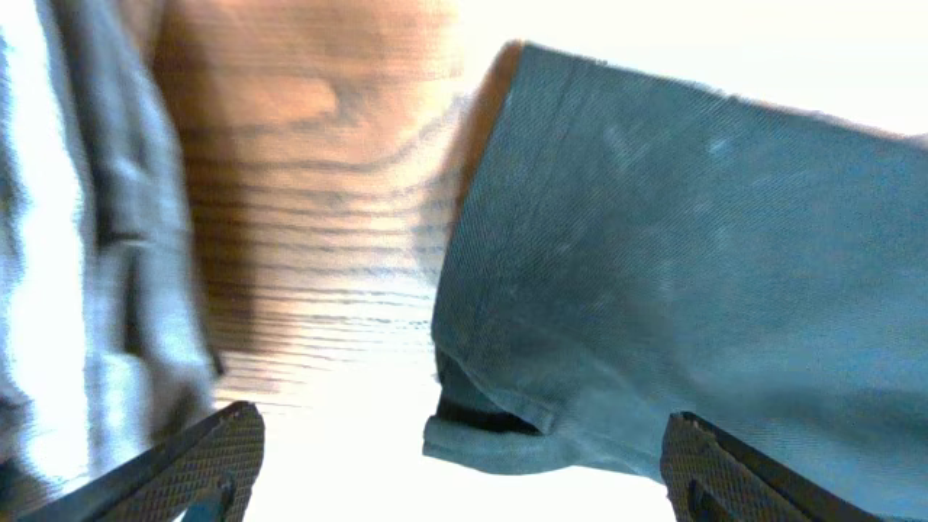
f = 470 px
distance left right from fingers to the garment at pixel column 685, row 273? Tell me briefly.
Answer: Approximately 74 millimeters to the right.
How far must you still advance to be level with the garment at pixel column 685, row 273? Answer in a sentence.
Answer: It's 69 millimeters.
